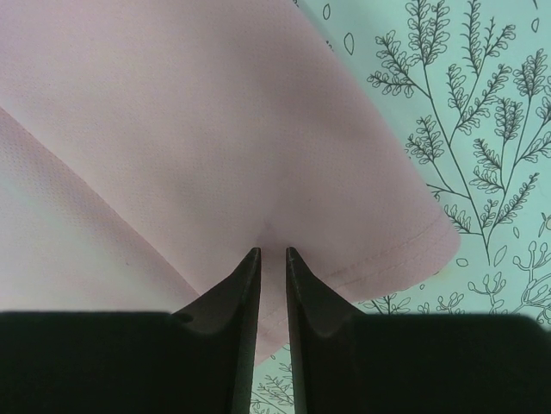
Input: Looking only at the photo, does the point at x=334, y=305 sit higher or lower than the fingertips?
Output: lower
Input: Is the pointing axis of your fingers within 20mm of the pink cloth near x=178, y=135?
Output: no
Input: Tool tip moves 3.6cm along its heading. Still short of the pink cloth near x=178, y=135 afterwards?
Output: no
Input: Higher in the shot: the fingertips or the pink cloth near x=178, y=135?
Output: the pink cloth near x=178, y=135
